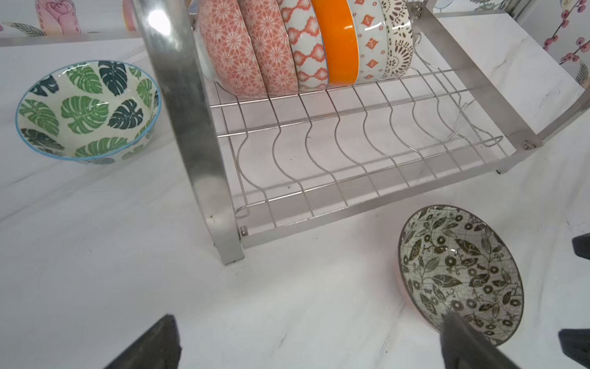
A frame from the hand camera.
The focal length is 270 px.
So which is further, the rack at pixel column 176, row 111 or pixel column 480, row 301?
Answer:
Pixel column 480, row 301 is further.
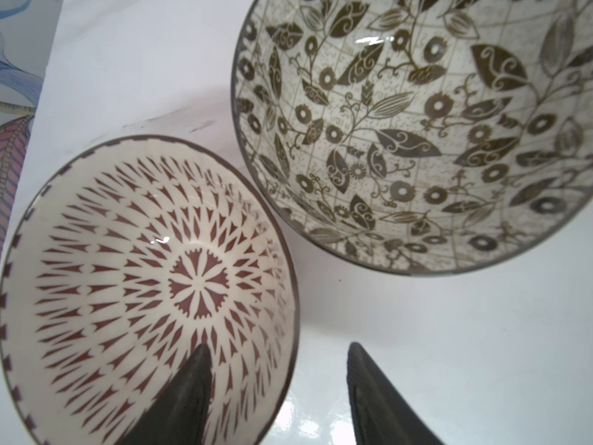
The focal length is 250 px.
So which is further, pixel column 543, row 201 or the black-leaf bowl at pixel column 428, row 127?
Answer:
The black-leaf bowl at pixel column 428, row 127 is further.
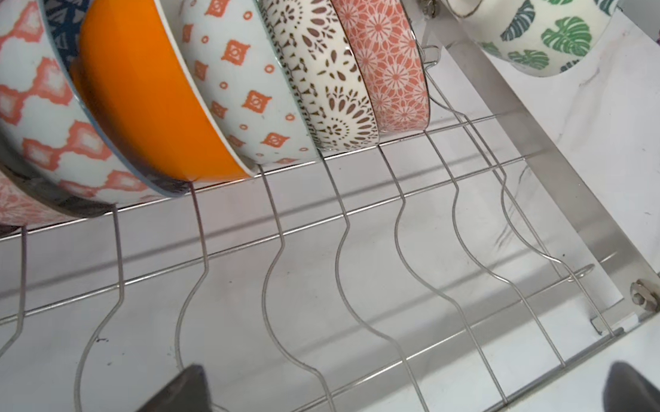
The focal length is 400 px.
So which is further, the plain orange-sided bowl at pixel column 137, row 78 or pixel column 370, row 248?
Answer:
Pixel column 370, row 248 is further.
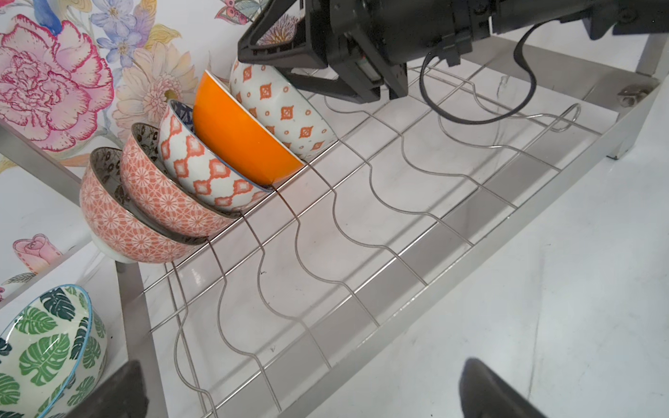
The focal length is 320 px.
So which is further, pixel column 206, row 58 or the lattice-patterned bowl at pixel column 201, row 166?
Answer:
Pixel column 206, row 58 is further.
